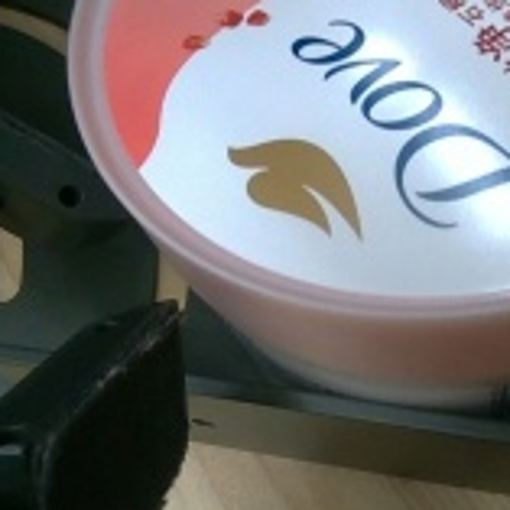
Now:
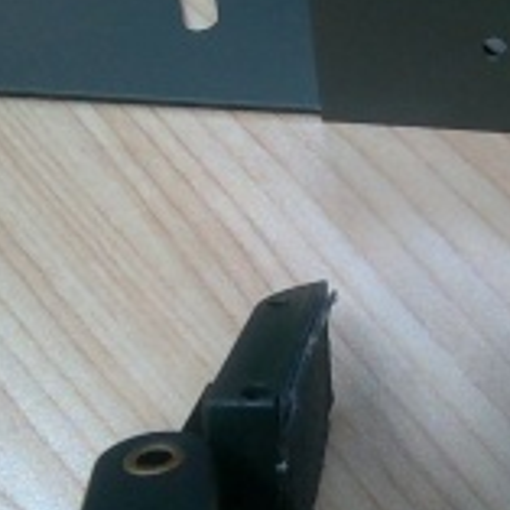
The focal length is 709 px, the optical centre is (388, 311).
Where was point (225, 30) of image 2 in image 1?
[29, 298]
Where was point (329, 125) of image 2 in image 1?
hidden
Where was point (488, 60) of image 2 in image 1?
[204, 427]
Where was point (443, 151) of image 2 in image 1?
[193, 471]
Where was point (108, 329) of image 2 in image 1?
out of view
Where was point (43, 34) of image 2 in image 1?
out of view
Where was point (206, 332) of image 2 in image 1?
out of view
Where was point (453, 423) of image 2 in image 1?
out of view
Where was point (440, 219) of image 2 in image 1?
out of view
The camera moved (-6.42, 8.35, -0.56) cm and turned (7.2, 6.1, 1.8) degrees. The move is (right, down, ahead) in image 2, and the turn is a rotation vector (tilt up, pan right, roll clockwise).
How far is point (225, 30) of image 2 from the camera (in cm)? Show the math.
Match in image 1: (29, 298)
Lens distortion: small
Without the rotation = (29, 298) rotated by (-7.2, -6.1, -1.8) degrees = (-73, 403)
Shift in y = 403 - 30 = 373 px
Pixels from centre = 403 - 311 = 92 px
Depth = (focal length * move down - pixels from centre * move ahead) / shift = (709 * 8.35 - 92 * (-0.56)) / 373 = (5920.15 - (-51.52)) / 373 = 5971.67 / 373 = 16.0 cm
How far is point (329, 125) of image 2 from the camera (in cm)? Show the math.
Match in image 1: hidden, so can't triangulate
Depth ~ 14.4 cm
